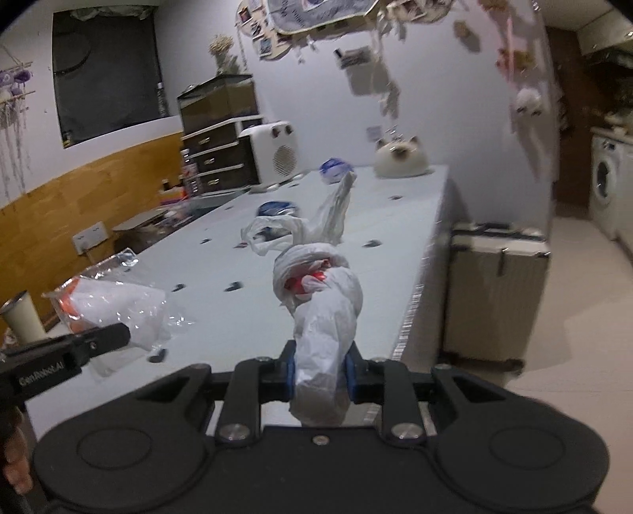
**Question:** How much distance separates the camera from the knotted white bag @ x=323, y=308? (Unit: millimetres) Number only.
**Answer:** 128

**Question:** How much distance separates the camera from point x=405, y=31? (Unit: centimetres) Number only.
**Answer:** 73.0

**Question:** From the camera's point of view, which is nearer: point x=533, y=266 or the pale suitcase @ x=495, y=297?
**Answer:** point x=533, y=266

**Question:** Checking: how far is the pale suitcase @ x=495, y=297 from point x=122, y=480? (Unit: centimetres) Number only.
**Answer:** 102.7

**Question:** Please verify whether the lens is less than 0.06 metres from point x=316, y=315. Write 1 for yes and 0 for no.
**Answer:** 0

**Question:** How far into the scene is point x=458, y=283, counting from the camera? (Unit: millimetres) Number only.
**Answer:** 903

